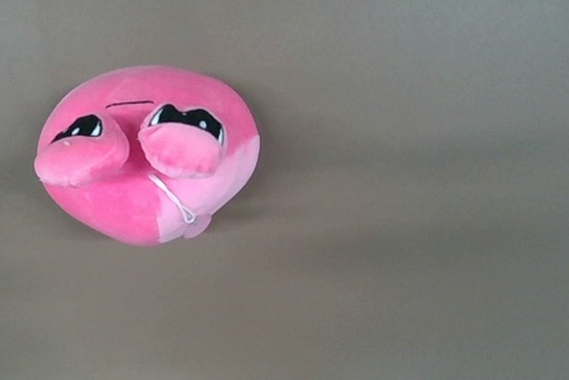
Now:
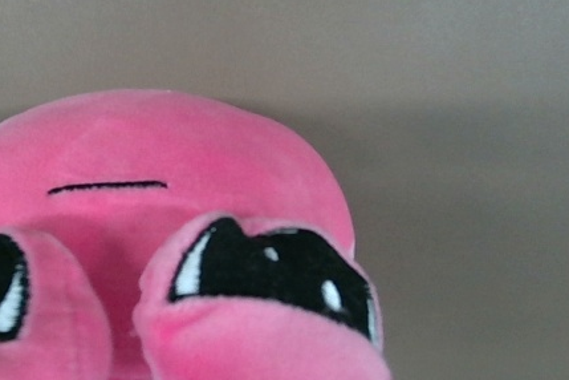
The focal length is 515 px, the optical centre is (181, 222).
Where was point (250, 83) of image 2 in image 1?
[209, 61]
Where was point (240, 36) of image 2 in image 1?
[202, 36]
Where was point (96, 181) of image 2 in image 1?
[125, 101]
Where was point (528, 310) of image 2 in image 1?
[387, 190]
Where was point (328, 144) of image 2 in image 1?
[255, 93]
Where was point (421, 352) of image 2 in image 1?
[325, 220]
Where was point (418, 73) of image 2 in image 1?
[301, 51]
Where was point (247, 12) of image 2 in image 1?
[204, 23]
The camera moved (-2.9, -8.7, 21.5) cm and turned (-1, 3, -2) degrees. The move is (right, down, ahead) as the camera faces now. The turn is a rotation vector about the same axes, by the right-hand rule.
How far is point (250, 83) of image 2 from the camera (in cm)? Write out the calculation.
In image 1: (209, 61)
Lens distortion: small
With the camera's turn undone = (209, 61) rotated by (1, -3, 2) degrees = (188, 52)
Shift in x = 188 - 250 = -62 px
Pixels from centre = 188 - 181 = 7 px
Depth = (focal length × move right - pixels from centre × move ahead) / shift = (515 × (-2.9) - 7 × 21.5) / (-62) = (-1493.5 - 150.5) / (-62) = -1644 / (-62) = 26.5 cm
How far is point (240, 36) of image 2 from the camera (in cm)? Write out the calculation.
In image 1: (202, 36)
Lens distortion: small
With the camera's turn undone = (202, 36) rotated by (1, -3, 2) degrees = (182, 26)
Shift in x = 182 - 240 = -58 px
Pixels from centre = 182 - 181 = 1 px
Depth = (focal length × move right - pixels from centre × move ahead) / shift = (515 × (-2.9) - 1 × 21.5) / (-58) = (-1493.5 - 21.5) / (-58) = -1515 / (-58) = 26.1 cm
